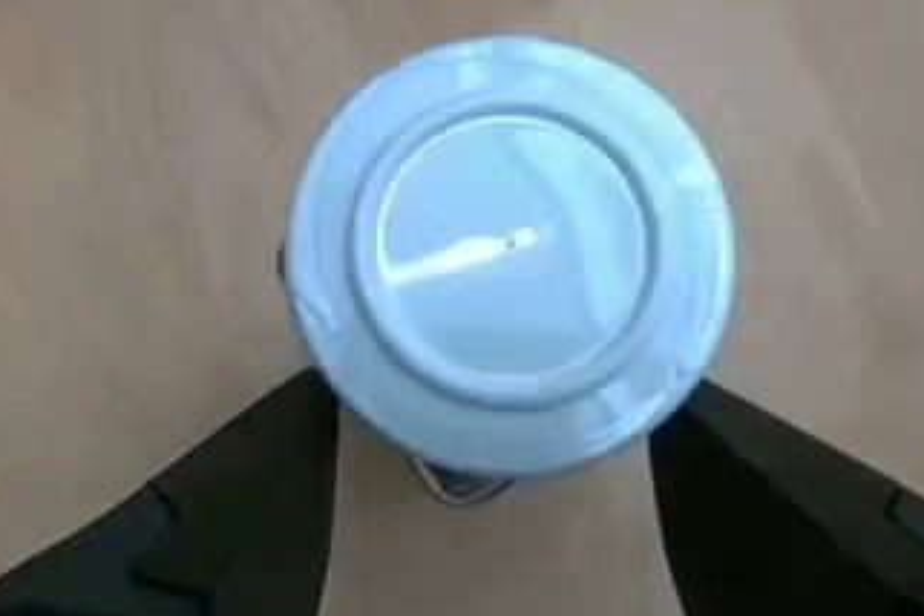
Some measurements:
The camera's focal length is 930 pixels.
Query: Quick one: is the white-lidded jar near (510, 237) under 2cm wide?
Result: No
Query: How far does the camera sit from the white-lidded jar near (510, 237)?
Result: ~9.2cm
